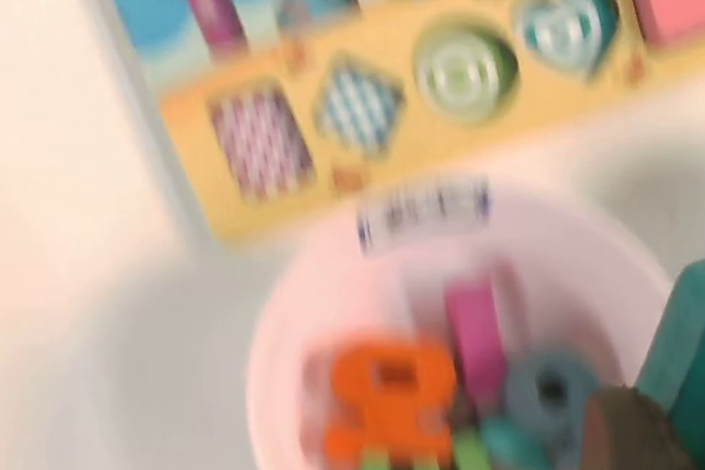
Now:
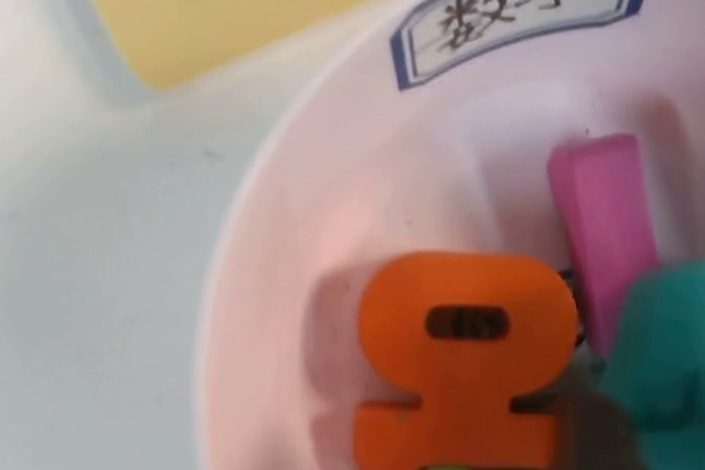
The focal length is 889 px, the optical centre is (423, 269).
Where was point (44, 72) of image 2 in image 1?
[162, 229]
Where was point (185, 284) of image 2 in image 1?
[232, 356]
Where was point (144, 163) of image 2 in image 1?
[214, 284]
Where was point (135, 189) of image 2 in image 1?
[208, 298]
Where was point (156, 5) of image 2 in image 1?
[231, 196]
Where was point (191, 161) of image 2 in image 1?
[242, 284]
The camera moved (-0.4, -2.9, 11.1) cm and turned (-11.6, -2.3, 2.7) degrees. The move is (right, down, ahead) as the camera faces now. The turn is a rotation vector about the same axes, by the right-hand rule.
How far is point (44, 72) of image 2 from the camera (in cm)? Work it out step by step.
In image 1: (162, 229)
Lens distortion: small
Without the rotation = (162, 229) rotated by (11.6, 2.3, -2.7) degrees = (188, 58)
Disparity in x = 188 - 44 = 144 px
Pixels from centre = 188 - 423 = -235 px
Depth = (focal length × move right - pixels from centre × move ahead) / disparity = (889 × (-0.4) - (-235) × 11.1) / 144 = (-355.6 - (-2608.5)) / 144 = 2252.9 / 144 = 15.6 cm
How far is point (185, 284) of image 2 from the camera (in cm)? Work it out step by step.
In image 1: (232, 356)
Lens distortion: small
Without the rotation = (232, 356) rotated by (11.6, 2.3, -2.7) degrees = (269, 183)
Disparity in y = 183 - 284 = -101 px
Pixels from centre = 183 - 269 = -86 px
Depth = (focal length × move down - pixels from centre × move ahead) / disparity = (889 × (-2.9) - (-86) × 11.1) / (-101) = (-2578.1 - (-954.6)) / (-101) = -1623.5 / (-101) = 16.1 cm
